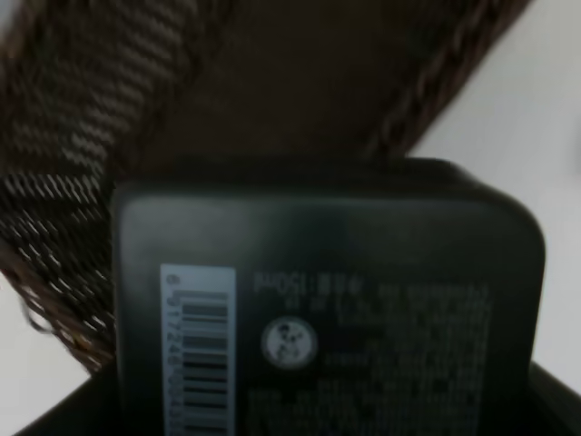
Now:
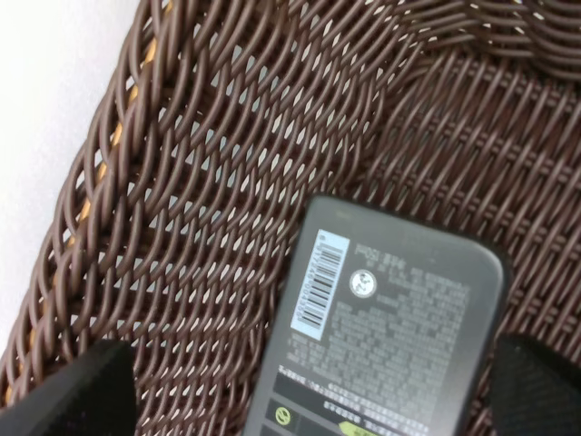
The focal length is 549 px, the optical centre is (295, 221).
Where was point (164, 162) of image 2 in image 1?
out of view
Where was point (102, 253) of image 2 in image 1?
out of view
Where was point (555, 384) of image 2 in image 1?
on the gripper
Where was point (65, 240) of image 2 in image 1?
out of view
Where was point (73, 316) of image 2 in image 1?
out of view
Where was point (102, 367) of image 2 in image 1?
on the gripper
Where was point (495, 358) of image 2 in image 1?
on the gripper
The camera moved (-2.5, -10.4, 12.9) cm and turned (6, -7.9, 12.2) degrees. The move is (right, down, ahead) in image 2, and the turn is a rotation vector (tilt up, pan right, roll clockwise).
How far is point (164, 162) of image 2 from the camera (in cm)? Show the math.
In image 1: out of view, so can't triangulate
Estimated depth ≈ 15.7 cm
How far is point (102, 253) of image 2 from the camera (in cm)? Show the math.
In image 1: out of view, so can't triangulate
Estimated depth ≈ 16.2 cm
